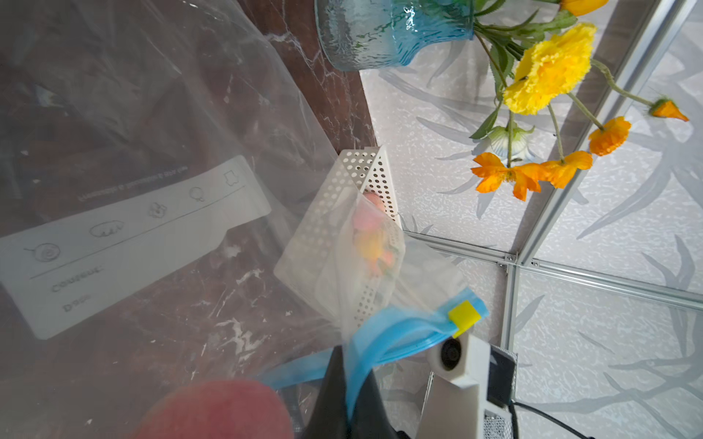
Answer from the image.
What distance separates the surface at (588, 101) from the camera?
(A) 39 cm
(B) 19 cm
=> (A) 39 cm
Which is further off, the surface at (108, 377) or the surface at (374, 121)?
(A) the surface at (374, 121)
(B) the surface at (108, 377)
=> (A) the surface at (374, 121)
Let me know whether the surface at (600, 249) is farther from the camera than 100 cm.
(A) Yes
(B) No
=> (B) No
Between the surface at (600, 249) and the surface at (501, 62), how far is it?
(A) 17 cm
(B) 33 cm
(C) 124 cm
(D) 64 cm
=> (D) 64 cm
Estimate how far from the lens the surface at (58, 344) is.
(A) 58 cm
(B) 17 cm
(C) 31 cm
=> (B) 17 cm
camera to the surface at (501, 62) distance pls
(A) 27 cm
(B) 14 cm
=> (A) 27 cm
